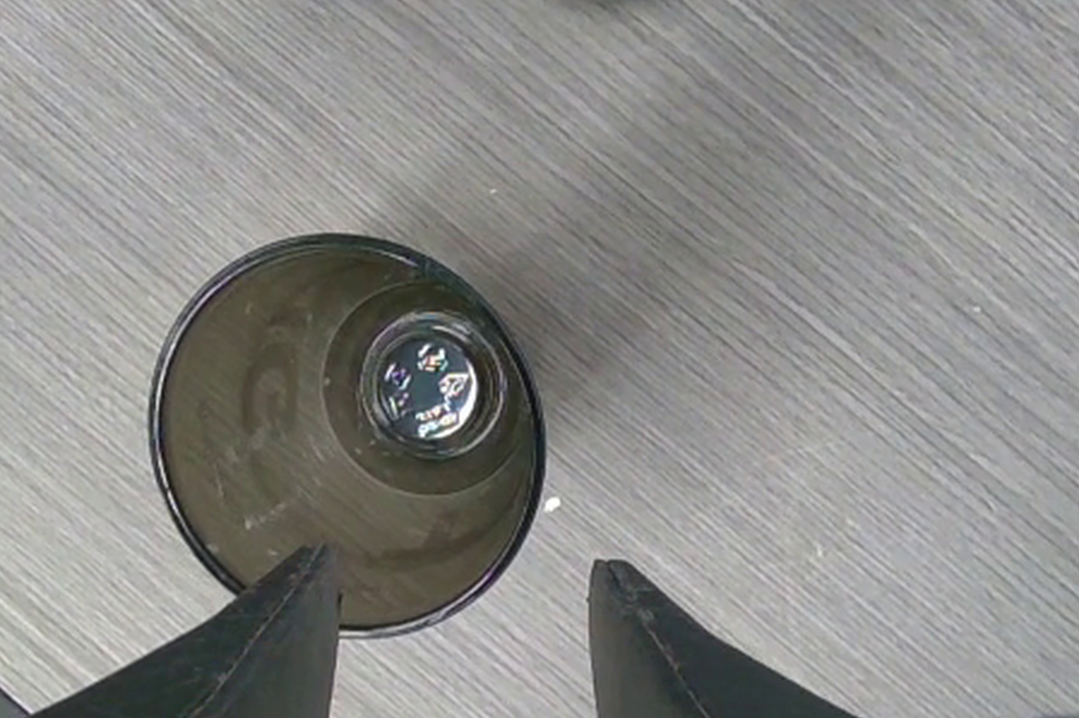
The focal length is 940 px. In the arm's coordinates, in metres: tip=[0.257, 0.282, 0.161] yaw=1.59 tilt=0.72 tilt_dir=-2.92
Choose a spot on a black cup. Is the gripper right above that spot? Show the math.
Black cup: pixel (347, 397)
Where the gripper would land: (509, 506)
Error right in the picture ≈ -0.063 m
Error up in the picture ≈ 0.014 m
Picture right, in the arm's axes = (cos(yaw), sin(yaw)) = (cos(1.59), sin(1.59)) = (-0.019, 1.000)
Picture up, in the arm's axes = (-sin(yaw), cos(yaw)) = (-1.000, -0.019)
Move = error right · picture right + error up · picture up = -0.063 · (-0.019, 1.000) + 0.014 · (-1.000, -0.019) = (-0.013, -0.063) m
Target = tip + move = (0.257, 0.282) + (-0.013, -0.063) = (0.244, 0.219) m
Distance to move = √((-0.013)² + (-0.063)²) = 0.064 m
Lined up (within 0.02 m)? 0.064 ≥ 0.02, so no
